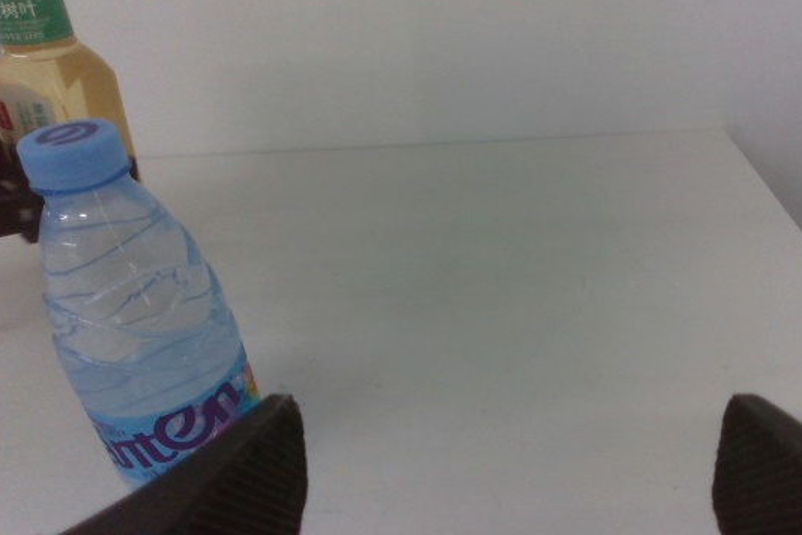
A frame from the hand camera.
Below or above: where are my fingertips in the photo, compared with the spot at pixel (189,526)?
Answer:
In the photo, the fingertips are above the spot at pixel (189,526).
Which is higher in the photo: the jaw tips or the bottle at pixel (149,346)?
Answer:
The bottle at pixel (149,346) is higher in the photo.
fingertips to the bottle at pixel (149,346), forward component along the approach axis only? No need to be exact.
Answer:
I'd say 5 in.
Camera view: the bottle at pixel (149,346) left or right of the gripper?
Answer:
Left.
